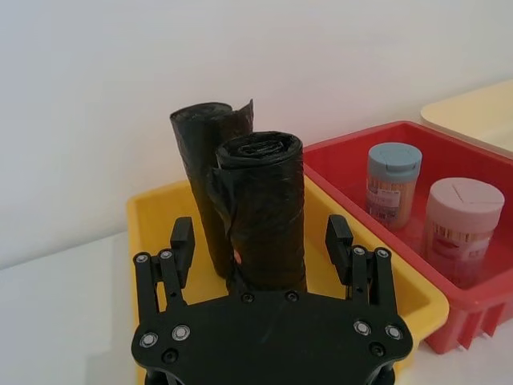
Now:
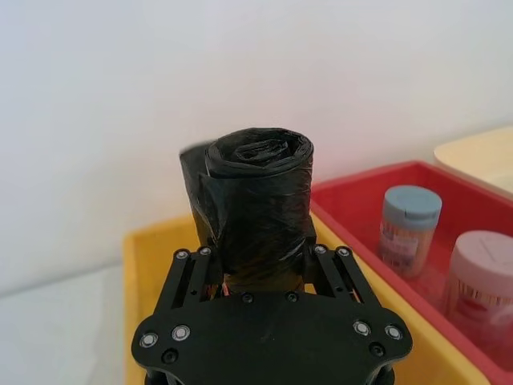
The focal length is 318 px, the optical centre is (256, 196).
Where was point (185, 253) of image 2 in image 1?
moved
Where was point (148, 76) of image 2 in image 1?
[138, 48]
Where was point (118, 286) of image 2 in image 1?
[124, 251]
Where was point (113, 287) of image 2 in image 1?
[120, 252]
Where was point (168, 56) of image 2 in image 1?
[156, 27]
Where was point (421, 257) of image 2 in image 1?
[404, 208]
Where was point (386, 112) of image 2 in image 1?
[373, 74]
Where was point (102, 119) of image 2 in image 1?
[97, 92]
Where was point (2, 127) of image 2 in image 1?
[3, 104]
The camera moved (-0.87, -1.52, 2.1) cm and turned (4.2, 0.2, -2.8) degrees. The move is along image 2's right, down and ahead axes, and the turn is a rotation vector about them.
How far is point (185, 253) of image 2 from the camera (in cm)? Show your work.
Match in image 1: it moved, so can't triangulate
Depth ≈ 14.9 cm
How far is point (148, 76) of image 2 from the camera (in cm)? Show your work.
Match in image 1: (138, 48)
Lens distortion: small
Without the rotation = (138, 48) rotated by (-4.2, -0.2, 2.8) degrees = (147, 70)
Disparity in y = 70 − 76 = -6 px, too small to triangulate
Depth ≈ 31.4 cm
